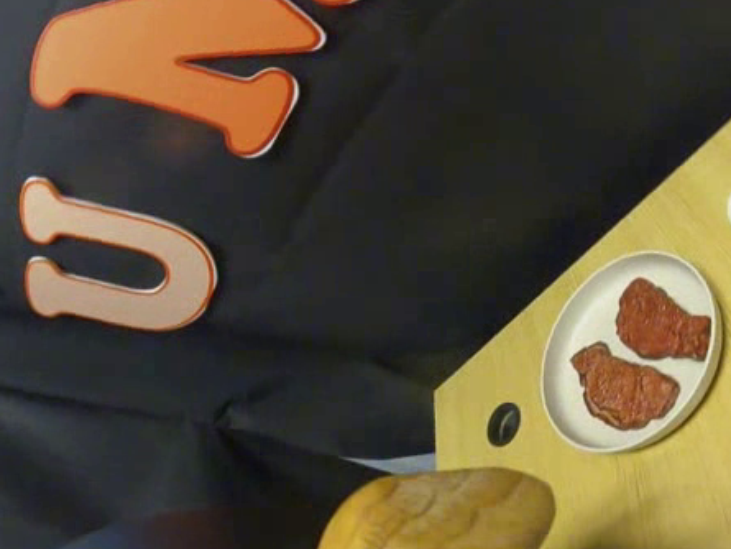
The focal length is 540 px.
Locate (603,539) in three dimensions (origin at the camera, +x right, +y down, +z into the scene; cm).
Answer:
(21.8, 25.5, 38.0)

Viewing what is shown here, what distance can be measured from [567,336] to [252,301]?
414 mm

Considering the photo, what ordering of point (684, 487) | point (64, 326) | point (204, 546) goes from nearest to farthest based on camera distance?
point (204, 546)
point (684, 487)
point (64, 326)

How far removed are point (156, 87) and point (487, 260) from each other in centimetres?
45.2

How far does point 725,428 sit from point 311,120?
1.651ft

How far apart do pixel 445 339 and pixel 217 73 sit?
50.8 centimetres

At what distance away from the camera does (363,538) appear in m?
0.074

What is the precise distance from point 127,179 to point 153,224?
7.7 centimetres

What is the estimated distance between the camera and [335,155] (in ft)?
1.862

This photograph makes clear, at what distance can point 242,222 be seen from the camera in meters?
0.630

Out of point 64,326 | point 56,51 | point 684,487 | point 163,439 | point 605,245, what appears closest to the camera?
point 684,487

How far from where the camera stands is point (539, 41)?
464 mm

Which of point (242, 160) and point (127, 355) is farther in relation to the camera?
point (127, 355)

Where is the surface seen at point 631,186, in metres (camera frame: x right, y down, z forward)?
(0.306, -0.134, 0.563)

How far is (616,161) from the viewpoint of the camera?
543 millimetres

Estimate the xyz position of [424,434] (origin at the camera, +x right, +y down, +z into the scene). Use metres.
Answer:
(0.107, 0.320, 0.896)

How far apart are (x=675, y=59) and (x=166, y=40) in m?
0.512

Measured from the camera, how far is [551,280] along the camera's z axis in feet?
2.204

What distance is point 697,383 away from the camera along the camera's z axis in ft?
1.138

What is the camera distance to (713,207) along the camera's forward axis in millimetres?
447

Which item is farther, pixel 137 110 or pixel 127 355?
pixel 127 355

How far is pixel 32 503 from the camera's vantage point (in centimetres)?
77.0

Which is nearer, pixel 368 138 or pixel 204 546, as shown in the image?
pixel 204 546
